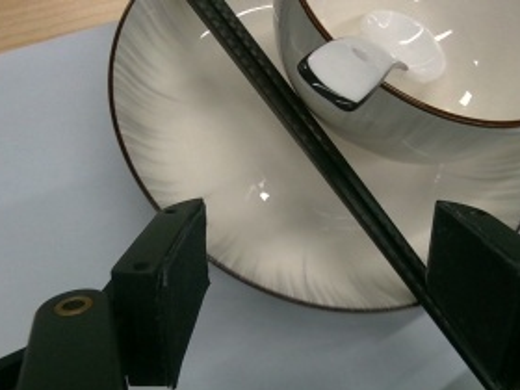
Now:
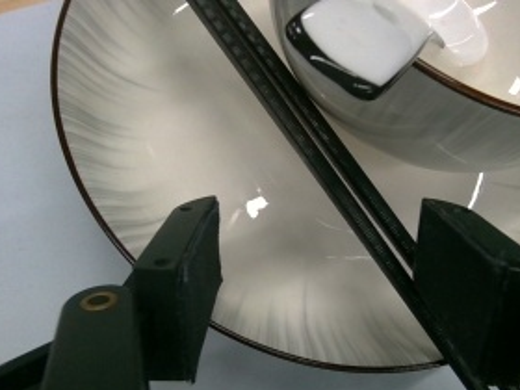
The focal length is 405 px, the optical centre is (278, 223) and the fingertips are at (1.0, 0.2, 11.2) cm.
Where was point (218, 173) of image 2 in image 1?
[232, 166]
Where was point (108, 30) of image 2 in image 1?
[146, 55]
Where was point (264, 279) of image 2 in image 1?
[272, 248]
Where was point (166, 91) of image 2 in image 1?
[190, 102]
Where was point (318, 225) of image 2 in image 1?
[313, 206]
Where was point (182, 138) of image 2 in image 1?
[203, 138]
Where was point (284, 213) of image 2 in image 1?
[287, 198]
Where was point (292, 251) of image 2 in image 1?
[294, 226]
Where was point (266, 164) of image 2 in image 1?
[270, 159]
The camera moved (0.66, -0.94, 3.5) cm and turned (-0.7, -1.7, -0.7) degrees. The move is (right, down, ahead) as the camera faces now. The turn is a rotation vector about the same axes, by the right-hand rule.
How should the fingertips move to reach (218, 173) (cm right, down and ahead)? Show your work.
Match in image 1: (232, 166)
Lens distortion: small
Without the rotation = (232, 166) rotated by (0.7, 1.7, 0.7) degrees = (245, 161)
Parallax in x = 245 − 218 = 27 px
Pixels from centre = 245 − 278 = -33 px
Depth = (focal length × move right − pixels from centre × move ahead) ÷ parallax = (405 × 0.66 − (-33) × 3.5) ÷ 27 = (267.3 − (-115.5)) ÷ 27 = 382.8 ÷ 27 = 14.2 cm
Right of the camera = (x − centre x) × depth ÷ focal length = (218 − 278) × 14.2 ÷ 405 = -2.1 cm
Down from the camera = (y − centre y) × depth ÷ focal length = (173 − 223) × 14.2 ÷ 405 = -1.8 cm
From the fingertips = (right, down, depth) − fingertips = (-2.1, -1.8, 14.2) − (1.0, 0.2, 11.2) = (-3.1, -2.0, 3.0) cm
Is that point where the fingertips would close? no
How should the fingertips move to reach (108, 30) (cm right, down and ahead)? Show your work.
Match in image 1: (146, 55)
Lens distortion: small
Without the rotation = (146, 55) rotated by (0.7, 1.7, 0.7) degrees = (161, 49)
Parallax in x = 161 − 108 = 53 px
Pixels from centre = 161 − 278 = -117 px
Depth = (focal length × move right − pixels from centre × move ahead) ÷ parallax = (405 × 0.66 − (-117) × 3.5) ÷ 53 = (267.3 − (-409.5)) ÷ 53 = 676.8 ÷ 53 = 12.8 cm
Right of the camera = (x − centre x) × depth ÷ focal length = (108 − 278) × 12.8 ÷ 405 = -5.4 cm
Down from the camera = (y − centre y) × depth ÷ focal length = (30 − 223) × 12.8 ÷ 405 = -6.1 cm
From the fingertips = (right, down, depth) − fingertips = (-5.4, -6.1, 12.8) − (1.0, 0.2, 11.2) = (-6.4, -6.3, 1.6) cm
Is that point where the fingertips would close? no
